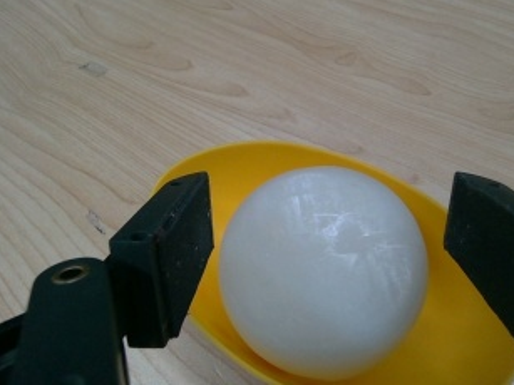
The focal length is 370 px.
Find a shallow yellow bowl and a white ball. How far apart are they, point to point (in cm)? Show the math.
Shallow yellow bowl: pixel (457, 349), depth ≈ 11.1 cm
White ball: pixel (325, 270), depth ≈ 10.2 cm
Difference in the image plane ≈ 4.9 cm
Depth difference = 11.1 − 10.2 = 0.9 cm
Straight-line distance = √(difference in the image plane² + depth difference²) = √(4.9² + 0.9²) = 5.0 cm
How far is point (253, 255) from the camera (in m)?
0.107
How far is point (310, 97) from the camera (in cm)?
22.4
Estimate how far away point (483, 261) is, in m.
0.084
